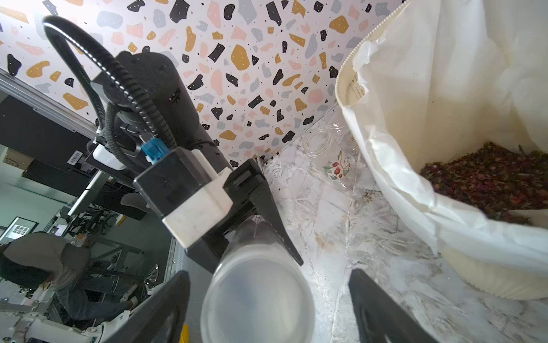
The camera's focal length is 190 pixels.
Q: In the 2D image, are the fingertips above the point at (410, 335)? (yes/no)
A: Yes.
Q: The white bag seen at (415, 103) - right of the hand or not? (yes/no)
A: Yes.
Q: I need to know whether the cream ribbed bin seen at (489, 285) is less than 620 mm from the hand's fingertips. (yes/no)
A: Yes.
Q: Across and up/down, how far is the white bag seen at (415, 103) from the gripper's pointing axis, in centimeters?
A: Right 20.0 cm; up 4.6 cm.
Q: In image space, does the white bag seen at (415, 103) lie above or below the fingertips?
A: Above.
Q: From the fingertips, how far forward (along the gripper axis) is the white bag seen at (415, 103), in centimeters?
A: 21.6 cm.
